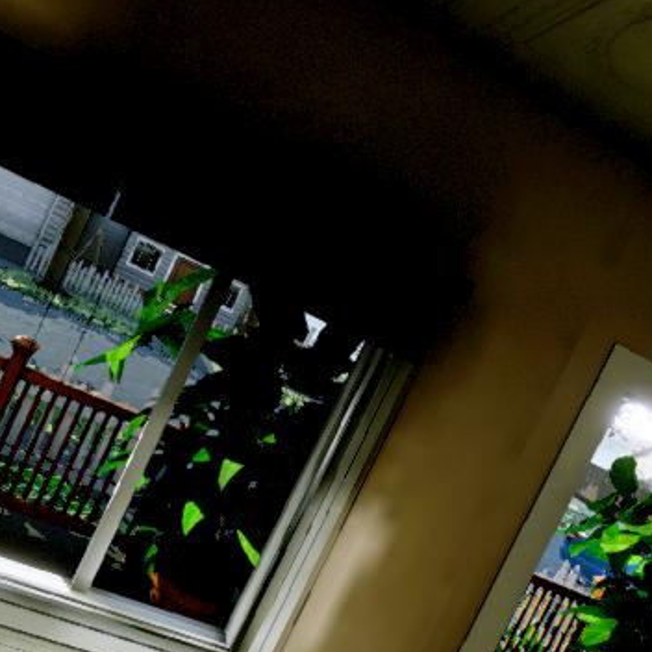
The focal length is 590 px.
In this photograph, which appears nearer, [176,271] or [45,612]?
[45,612]

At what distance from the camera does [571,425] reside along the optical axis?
2.08 m

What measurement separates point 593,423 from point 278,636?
1.25 meters

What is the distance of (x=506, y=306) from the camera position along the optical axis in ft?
6.40

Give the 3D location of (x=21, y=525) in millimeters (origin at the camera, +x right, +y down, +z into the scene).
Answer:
(-1878, 1226, 3416)

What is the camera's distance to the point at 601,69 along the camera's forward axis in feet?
5.52

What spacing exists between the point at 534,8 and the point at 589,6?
134 millimetres

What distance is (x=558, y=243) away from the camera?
1.98 meters

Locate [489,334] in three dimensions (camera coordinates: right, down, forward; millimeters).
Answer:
(502, 30, 1947)

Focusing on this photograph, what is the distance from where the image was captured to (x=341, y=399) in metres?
1.88

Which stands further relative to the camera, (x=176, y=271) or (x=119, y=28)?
(x=176, y=271)

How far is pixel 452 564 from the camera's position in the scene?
6.62 feet

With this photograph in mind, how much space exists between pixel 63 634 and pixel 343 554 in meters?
0.88

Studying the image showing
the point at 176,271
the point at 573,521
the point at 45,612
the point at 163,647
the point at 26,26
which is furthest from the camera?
the point at 176,271

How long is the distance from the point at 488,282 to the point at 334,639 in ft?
4.10

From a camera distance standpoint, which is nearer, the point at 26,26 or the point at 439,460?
the point at 26,26

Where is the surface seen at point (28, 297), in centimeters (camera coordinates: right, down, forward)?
(-791, -74, 1486)

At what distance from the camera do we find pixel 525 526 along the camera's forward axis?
6.78 feet

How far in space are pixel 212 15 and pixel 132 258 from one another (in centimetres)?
2605

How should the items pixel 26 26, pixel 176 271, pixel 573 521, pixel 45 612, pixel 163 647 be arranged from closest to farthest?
pixel 26 26
pixel 45 612
pixel 163 647
pixel 573 521
pixel 176 271

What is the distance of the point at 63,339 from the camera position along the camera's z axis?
38.7 ft

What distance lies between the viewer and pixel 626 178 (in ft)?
6.62

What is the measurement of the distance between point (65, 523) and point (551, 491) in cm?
275
